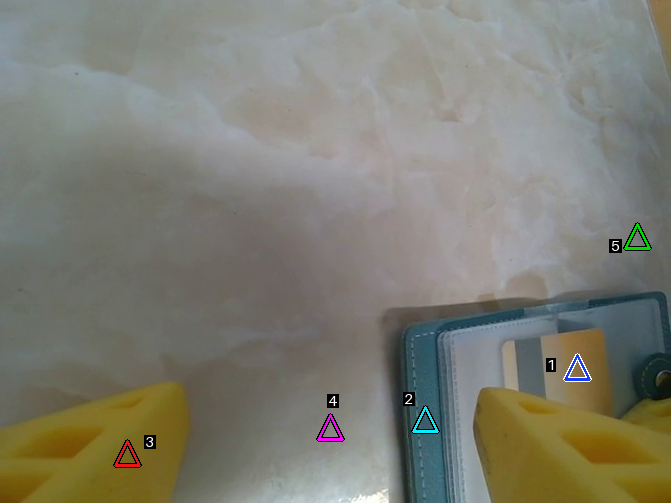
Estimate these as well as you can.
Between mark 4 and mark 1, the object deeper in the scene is mark 1.
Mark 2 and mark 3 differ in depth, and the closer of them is mark 3.
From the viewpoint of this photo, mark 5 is 204 millimetres away.
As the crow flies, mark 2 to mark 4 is 31 millimetres.
